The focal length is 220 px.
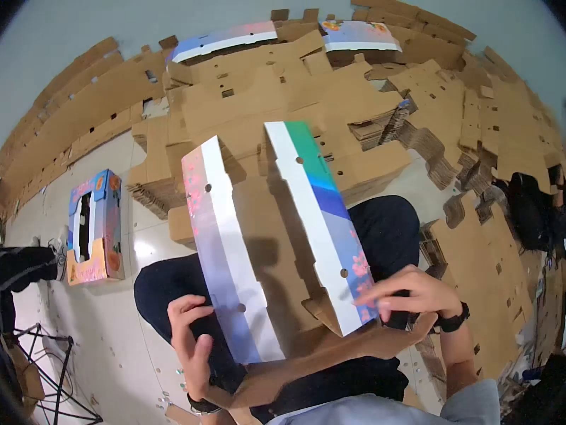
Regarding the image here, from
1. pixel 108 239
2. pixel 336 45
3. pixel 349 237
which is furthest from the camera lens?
pixel 336 45

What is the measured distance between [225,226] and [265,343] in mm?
187

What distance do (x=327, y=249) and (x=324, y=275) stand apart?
0.132 feet

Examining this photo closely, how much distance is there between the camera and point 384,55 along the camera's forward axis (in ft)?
2.891

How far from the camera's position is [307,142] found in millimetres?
387

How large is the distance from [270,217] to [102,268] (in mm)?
558

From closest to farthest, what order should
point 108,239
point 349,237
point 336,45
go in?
point 349,237, point 108,239, point 336,45

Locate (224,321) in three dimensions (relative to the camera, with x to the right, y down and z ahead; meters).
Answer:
(-0.093, 0.173, 0.302)

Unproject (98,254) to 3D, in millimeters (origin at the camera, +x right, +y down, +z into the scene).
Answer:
(-583, 137, 491)

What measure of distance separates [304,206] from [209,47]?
2.451 feet

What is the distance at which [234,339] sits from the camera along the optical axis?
292mm

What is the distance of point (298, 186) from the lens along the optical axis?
13.37 inches

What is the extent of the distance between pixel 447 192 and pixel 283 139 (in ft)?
2.557

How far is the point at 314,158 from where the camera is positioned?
0.379 meters

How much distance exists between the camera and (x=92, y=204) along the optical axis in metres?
0.553

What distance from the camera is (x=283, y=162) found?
35.1 centimetres

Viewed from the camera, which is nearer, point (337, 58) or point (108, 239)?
point (108, 239)

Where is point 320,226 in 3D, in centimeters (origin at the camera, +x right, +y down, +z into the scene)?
(5.7, 2.2, 32.8)

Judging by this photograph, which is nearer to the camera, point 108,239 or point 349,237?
point 349,237

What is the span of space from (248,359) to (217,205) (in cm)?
25.2

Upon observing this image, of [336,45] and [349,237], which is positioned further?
[336,45]

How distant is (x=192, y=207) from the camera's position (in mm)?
352

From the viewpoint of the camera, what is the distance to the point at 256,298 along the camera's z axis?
11.43 inches
